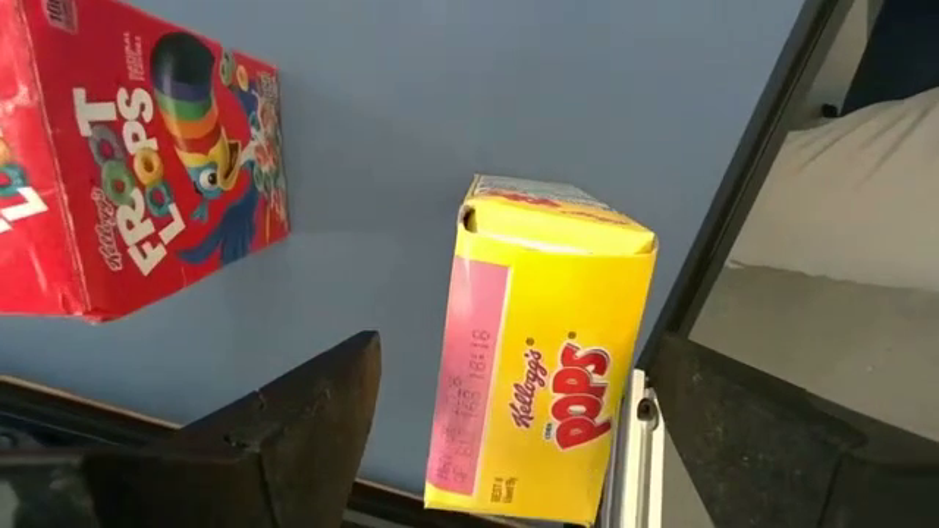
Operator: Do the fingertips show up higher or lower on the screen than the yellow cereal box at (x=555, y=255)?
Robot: lower
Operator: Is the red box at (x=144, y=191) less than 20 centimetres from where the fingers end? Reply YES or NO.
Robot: YES
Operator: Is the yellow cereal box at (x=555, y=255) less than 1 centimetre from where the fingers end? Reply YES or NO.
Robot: NO
